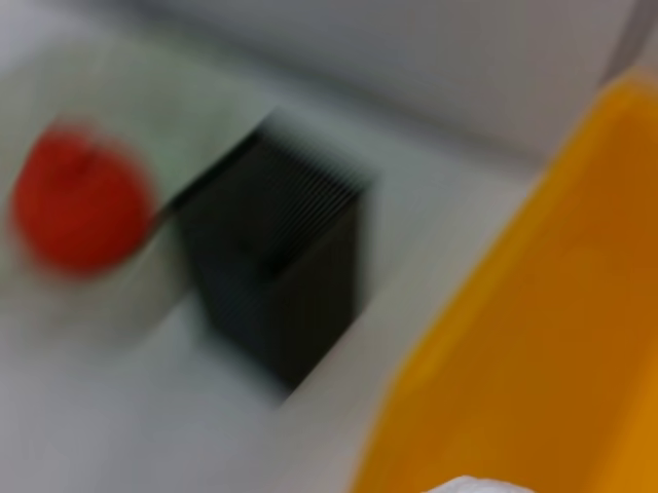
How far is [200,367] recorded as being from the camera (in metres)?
0.38

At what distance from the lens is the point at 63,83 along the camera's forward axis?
547 mm

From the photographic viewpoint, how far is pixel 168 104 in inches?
20.50

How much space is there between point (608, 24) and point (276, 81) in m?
0.26

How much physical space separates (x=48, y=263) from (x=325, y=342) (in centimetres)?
17.5

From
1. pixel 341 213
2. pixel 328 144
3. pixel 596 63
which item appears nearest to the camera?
pixel 341 213

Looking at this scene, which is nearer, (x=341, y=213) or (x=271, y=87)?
(x=341, y=213)

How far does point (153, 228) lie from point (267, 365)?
146mm

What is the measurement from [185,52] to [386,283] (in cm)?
30.3

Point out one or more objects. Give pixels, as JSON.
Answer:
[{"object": "pen holder", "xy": [283, 278]}]

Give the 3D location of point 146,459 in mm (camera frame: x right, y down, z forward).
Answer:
(-105, 117, 347)

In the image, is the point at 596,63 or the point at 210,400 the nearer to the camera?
the point at 210,400

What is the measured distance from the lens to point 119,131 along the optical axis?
502mm

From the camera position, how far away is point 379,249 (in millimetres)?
431

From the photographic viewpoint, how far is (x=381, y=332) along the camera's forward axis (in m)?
0.39

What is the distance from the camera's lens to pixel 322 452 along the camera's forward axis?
1.133 ft

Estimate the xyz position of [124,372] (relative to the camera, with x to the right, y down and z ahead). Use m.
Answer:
(-0.128, 0.076, 0.380)

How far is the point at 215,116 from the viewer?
51.2 centimetres
